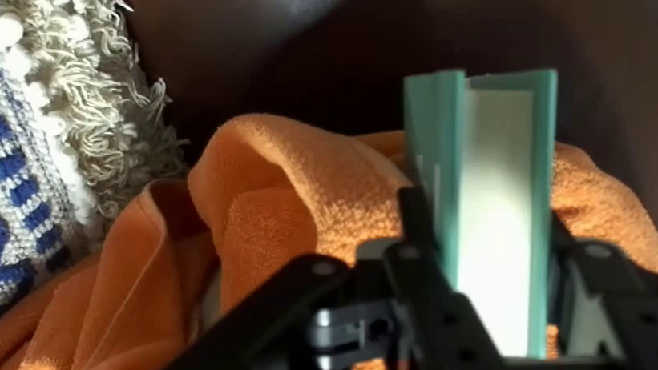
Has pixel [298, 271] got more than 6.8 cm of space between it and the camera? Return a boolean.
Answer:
True
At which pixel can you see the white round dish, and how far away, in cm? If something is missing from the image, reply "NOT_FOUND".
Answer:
NOT_FOUND
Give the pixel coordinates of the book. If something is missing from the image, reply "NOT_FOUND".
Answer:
[498, 194]
